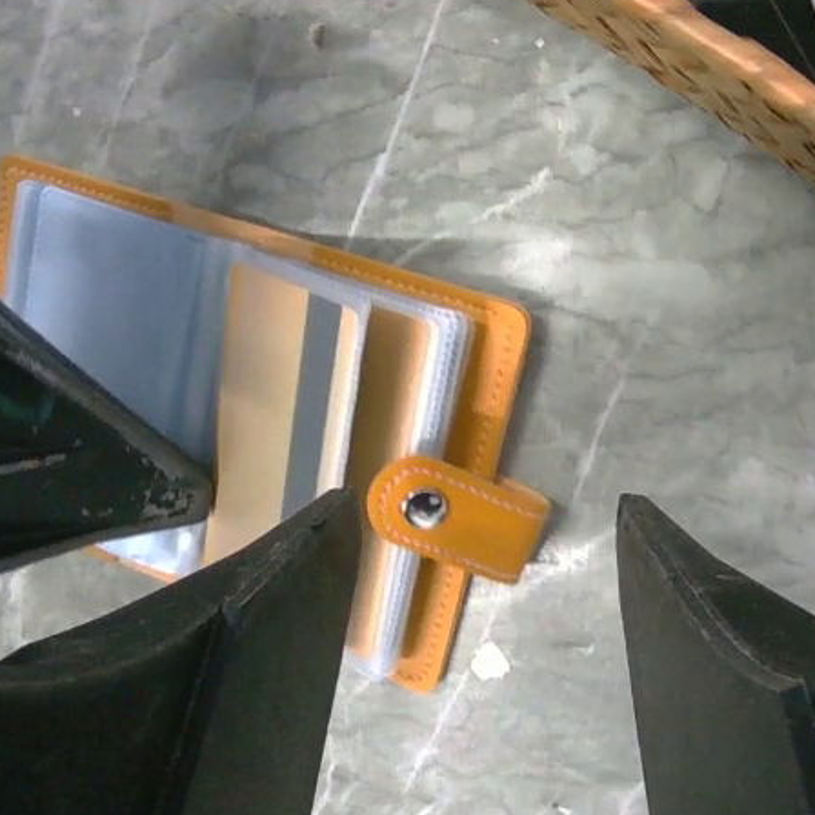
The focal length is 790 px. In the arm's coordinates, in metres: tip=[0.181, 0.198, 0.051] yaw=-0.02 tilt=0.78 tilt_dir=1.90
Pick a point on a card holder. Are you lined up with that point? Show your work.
Card holder: pixel (453, 517)
Spot straight below the gripper: (548, 463)
Gap right in the image ≈ -0.016 m
Gap up in the image ≈ -0.009 m
Image right, in the arm's axes = (cos(yaw), sin(yaw)) = (cos(-0.02), sin(-0.02)) = (1.000, -0.020)
Image up, in the arm's axes = (-sin(yaw), cos(yaw)) = (0.020, 1.000)
Move = gap right × image right + gap up × image up = -0.016 × (1.000, -0.020) + (-0.009) × (0.020, 1.000) = (-0.016, -0.009) m
Target = tip + move = (0.181, 0.198) + (-0.016, -0.009) = (0.165, 0.189) m
Length of the move = √((-0.016)² + (-0.009)²) = 0.018 m
Lined up (within 0.02 m)? 0.018 < 0.02, so yes
